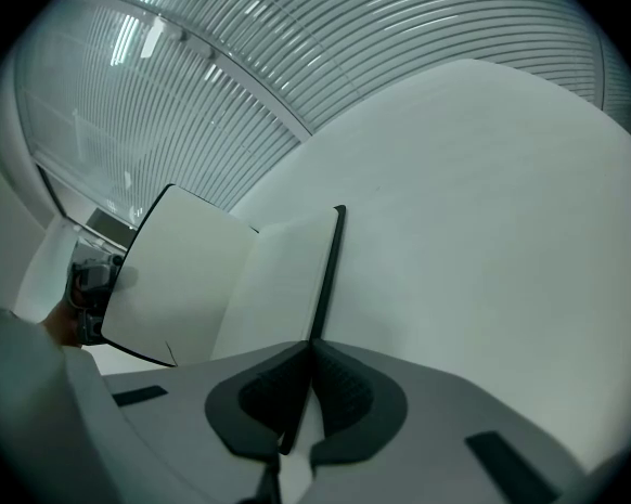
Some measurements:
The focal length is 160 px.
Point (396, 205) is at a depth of 13.6 cm.
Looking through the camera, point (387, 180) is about 15.4 cm away.
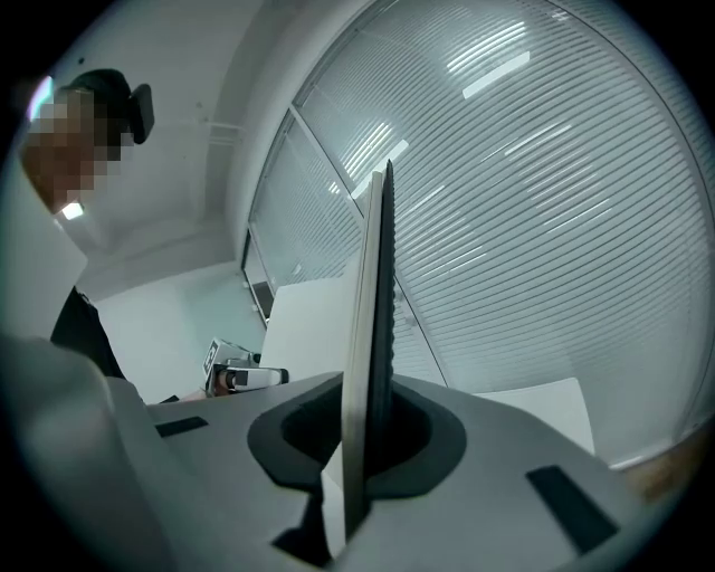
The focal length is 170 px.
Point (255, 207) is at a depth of 156.2 cm.
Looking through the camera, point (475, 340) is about 55.2 cm away.
